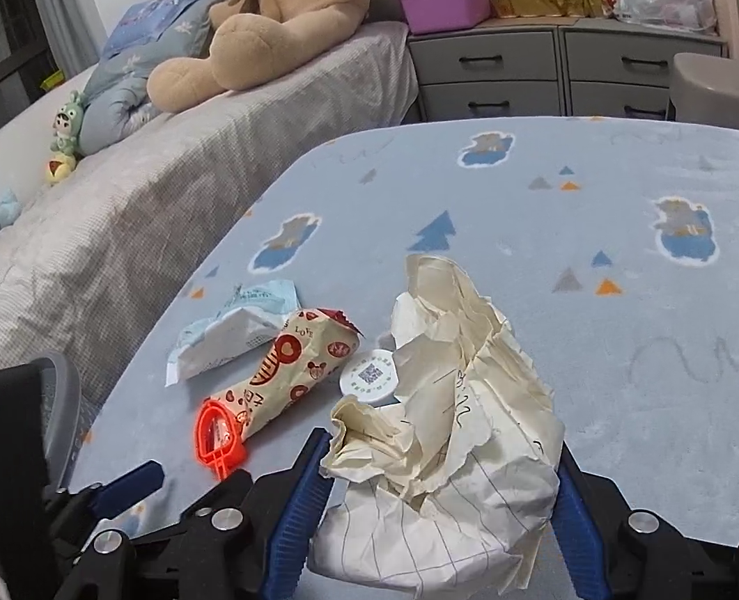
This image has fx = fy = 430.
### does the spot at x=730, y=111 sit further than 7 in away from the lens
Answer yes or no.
yes

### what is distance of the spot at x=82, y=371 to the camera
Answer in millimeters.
Depth: 543 mm.

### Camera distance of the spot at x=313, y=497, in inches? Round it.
Roughly 4 in.

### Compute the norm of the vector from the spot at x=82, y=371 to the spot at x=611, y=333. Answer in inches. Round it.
~27 in

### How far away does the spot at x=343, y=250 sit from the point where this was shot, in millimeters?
It's 362 mm away.

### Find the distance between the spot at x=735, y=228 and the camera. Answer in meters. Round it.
It's about 0.24 m away.

